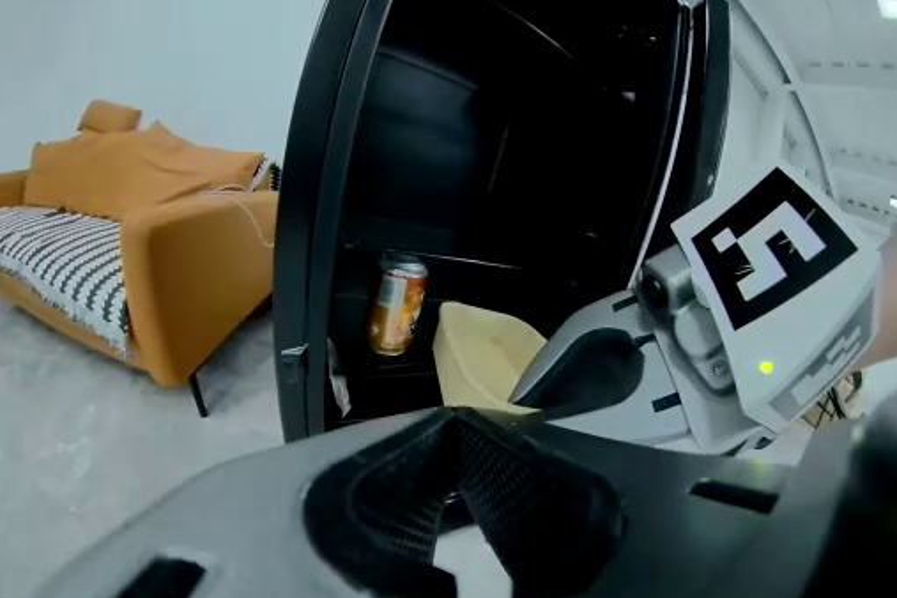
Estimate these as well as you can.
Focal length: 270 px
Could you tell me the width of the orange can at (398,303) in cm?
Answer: 5.3 cm
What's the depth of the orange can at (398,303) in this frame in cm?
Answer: 29.4 cm
